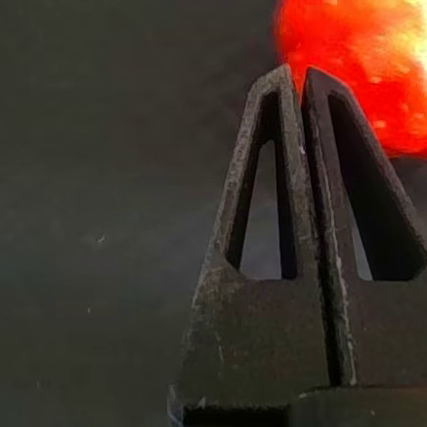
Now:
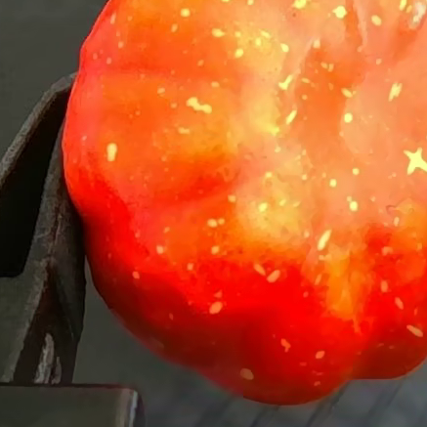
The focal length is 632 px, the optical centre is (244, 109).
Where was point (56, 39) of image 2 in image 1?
out of view
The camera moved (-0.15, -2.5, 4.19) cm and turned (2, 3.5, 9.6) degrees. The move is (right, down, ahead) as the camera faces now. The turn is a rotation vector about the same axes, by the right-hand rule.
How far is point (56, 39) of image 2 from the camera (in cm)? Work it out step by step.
Match in image 1: out of view, so can't triangulate
Estimated depth ~ 21.7 cm
